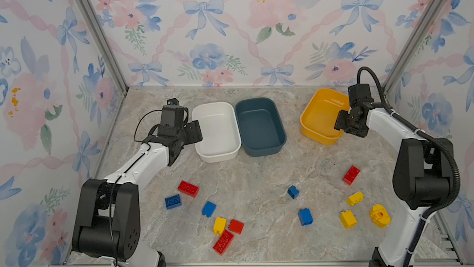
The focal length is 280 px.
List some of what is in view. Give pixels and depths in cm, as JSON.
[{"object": "red lego brick", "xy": [350, 176], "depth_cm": 94.3}, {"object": "small blue lego brick", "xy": [293, 192], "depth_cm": 89.6}, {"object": "red lego brick", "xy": [188, 188], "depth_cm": 91.1}]
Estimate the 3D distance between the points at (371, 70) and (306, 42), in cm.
36.5
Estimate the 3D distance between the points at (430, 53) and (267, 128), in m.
0.646
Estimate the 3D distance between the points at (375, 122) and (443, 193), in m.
0.218
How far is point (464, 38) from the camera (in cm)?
83.5
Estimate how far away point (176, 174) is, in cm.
96.6
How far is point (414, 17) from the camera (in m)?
1.006
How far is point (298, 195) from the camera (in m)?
0.913
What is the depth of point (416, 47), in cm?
106.5
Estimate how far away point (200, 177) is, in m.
0.959
